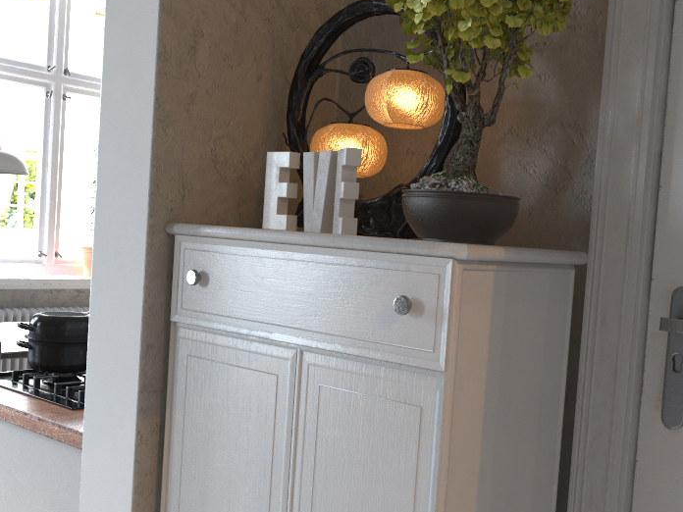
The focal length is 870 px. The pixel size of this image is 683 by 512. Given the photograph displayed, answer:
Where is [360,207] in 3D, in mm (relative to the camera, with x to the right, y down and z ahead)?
(36, -88, 1589)

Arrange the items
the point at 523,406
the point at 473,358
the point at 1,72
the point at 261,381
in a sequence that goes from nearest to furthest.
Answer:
the point at 473,358 → the point at 523,406 → the point at 261,381 → the point at 1,72

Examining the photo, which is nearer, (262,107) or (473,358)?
(473,358)

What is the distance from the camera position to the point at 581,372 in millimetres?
1432

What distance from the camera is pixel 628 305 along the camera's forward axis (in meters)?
1.38

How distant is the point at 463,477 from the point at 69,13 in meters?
5.06

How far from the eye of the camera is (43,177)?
18.1ft

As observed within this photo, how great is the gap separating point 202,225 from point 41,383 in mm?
992

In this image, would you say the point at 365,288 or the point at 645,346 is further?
the point at 645,346

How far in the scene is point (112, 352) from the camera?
165 cm

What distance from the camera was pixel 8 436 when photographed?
6.61 feet

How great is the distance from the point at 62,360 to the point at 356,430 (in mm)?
1197

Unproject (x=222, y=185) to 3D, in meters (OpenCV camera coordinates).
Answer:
(-0.23, -0.13, 1.70)

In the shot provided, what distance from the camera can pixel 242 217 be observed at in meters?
1.74

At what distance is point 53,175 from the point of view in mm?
5527

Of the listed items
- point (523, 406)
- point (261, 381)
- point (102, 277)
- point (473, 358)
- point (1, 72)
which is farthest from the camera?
point (1, 72)

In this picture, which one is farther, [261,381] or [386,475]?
[261,381]

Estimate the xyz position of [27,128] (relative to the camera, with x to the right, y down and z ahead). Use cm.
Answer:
(-319, -130, 920)

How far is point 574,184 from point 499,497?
57 centimetres

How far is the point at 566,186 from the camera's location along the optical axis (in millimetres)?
1526

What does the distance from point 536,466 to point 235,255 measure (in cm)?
61

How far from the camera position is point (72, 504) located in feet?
6.01

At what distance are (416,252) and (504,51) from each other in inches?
17.8
